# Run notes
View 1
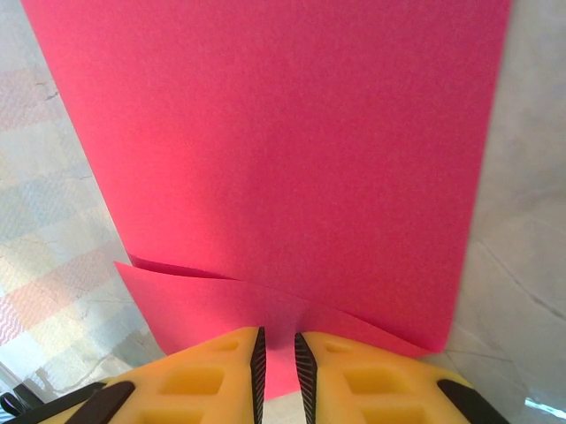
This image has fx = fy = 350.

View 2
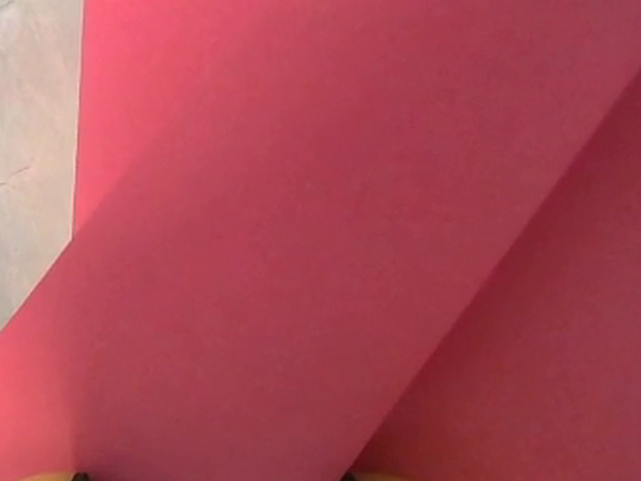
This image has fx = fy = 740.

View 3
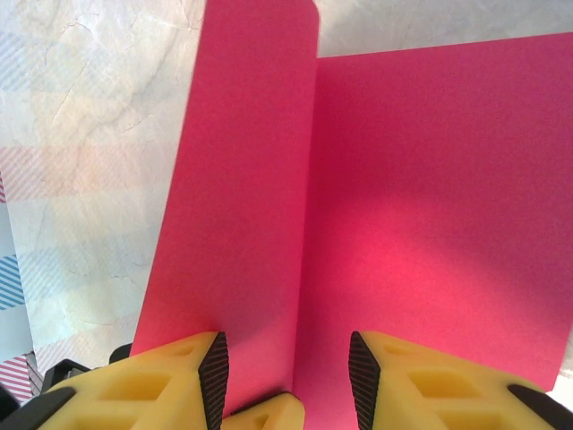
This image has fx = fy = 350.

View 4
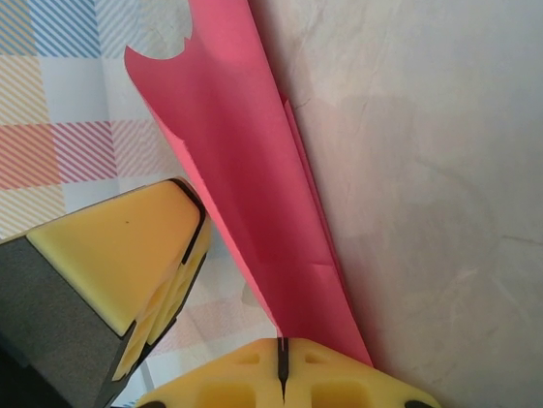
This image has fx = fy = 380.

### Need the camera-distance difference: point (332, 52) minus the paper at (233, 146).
-2.6 centimeters

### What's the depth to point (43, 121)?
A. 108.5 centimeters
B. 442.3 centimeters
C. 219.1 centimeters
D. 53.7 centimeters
D.

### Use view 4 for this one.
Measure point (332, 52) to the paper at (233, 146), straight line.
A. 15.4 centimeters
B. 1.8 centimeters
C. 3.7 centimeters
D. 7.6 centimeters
C.

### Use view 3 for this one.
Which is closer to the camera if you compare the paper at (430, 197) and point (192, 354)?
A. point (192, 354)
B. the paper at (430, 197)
A.

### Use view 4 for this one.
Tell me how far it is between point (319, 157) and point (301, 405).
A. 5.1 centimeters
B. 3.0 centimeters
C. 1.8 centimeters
A.

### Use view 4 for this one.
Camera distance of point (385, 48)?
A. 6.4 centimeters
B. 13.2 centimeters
A.

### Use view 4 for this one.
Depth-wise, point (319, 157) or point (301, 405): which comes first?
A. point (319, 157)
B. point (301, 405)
B.

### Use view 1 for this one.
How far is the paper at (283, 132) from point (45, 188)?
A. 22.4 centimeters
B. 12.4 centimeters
B.

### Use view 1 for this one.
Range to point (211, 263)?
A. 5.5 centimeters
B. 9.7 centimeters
B.

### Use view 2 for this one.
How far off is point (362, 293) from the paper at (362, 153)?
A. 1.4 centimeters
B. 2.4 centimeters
A.

